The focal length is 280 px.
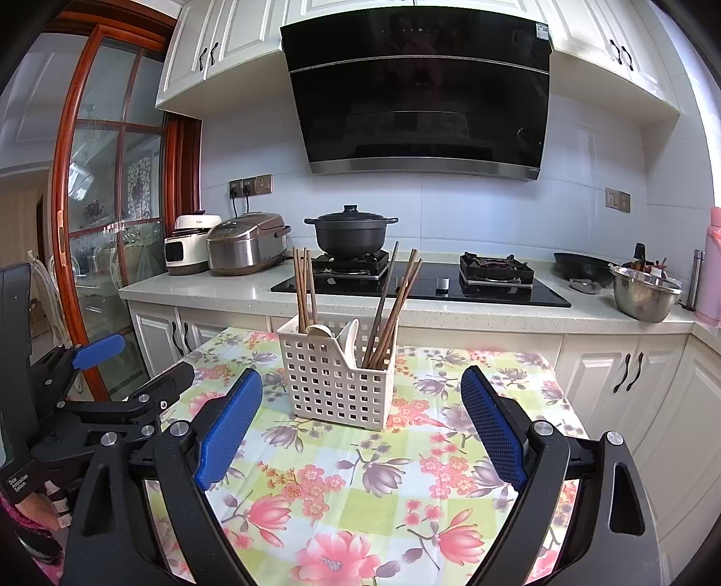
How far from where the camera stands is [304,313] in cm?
40.8

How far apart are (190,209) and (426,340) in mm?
1387

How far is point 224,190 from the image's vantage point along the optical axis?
4.083ft

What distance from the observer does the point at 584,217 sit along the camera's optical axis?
904 millimetres

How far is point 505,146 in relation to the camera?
31.40 inches

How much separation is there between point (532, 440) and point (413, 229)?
110.5cm

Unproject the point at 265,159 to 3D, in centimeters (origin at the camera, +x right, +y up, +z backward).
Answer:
(-46.0, 65.7, -115.1)

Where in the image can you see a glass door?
(108,226)

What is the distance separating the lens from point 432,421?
1.254 ft

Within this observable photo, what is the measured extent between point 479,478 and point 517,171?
101.0 cm

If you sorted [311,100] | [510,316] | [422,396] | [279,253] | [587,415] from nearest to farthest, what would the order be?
[422,396], [510,316], [587,415], [311,100], [279,253]

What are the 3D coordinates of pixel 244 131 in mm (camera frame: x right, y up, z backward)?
(-589, 833, -1124)

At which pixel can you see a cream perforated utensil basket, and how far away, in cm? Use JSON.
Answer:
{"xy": [338, 388], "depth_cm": 35.5}

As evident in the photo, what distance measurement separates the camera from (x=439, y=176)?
1.021 m

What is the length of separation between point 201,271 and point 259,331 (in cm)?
56.4

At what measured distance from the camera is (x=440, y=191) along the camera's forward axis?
3.407 feet

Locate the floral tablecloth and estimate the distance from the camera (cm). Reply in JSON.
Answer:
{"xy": [356, 492], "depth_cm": 26.6}

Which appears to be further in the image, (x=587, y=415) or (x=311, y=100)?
(x=311, y=100)

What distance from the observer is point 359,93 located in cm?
76.8

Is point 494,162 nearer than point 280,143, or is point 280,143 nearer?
point 494,162
